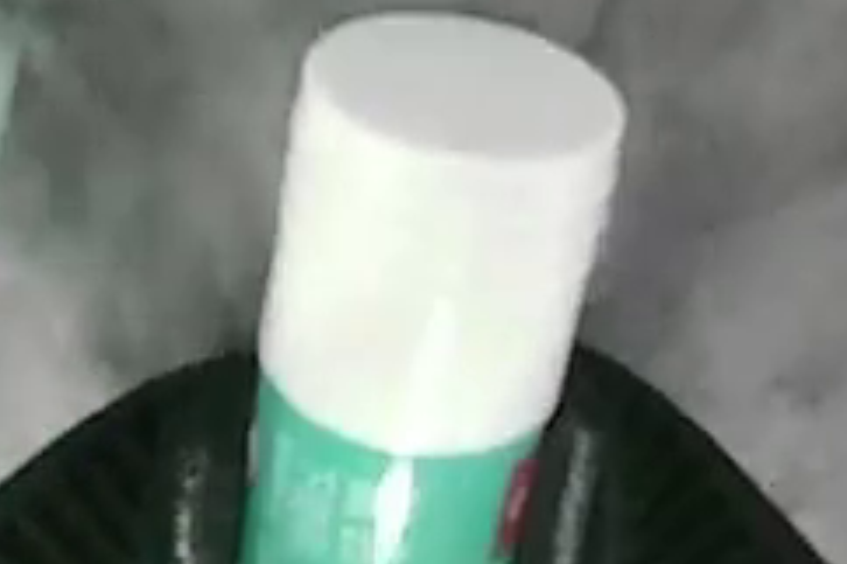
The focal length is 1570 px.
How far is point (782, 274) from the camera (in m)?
0.12
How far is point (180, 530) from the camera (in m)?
0.11
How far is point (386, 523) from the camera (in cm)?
10.0
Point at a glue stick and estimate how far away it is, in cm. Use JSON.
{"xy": [453, 148], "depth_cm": 8.9}
